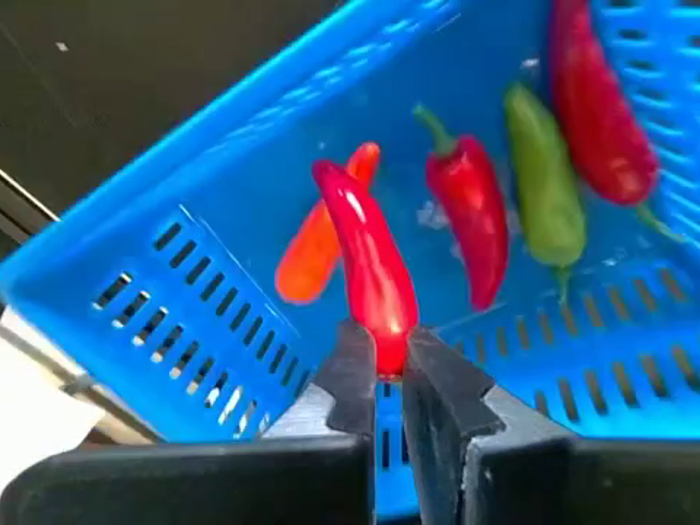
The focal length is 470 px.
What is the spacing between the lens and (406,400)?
3.54 inches

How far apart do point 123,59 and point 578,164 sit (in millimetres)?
133

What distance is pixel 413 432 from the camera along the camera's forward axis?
0.281ft

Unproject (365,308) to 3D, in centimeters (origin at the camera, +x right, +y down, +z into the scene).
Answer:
(0.3, 1.0, 10.3)

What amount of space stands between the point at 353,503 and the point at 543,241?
0.113 metres

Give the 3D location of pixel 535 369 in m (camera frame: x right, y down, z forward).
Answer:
(0.059, 0.034, 0.151)

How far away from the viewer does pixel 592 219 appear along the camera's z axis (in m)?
0.141

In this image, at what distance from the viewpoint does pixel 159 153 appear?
0.092m

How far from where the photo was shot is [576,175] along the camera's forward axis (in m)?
0.131

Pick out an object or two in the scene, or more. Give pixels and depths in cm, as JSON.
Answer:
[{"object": "red chili", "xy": [372, 277], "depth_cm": 10.5}]

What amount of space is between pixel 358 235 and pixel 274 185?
0.053 meters

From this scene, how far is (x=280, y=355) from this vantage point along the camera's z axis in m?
0.184

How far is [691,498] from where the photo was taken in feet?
0.118

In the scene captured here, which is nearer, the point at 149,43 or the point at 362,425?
the point at 362,425

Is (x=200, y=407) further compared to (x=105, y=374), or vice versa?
(x=200, y=407)

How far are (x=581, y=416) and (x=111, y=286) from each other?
13.9cm

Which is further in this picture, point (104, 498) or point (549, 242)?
point (549, 242)

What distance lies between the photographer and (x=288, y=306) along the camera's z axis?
0.181m
